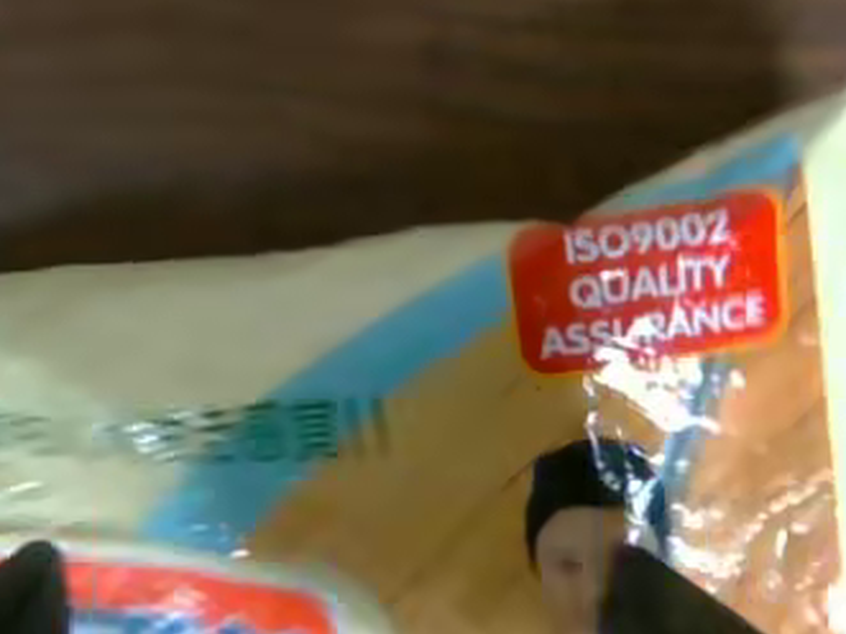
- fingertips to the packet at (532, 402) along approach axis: 14 mm.
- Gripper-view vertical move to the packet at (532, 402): Up.
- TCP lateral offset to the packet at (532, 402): Right by 25 mm.
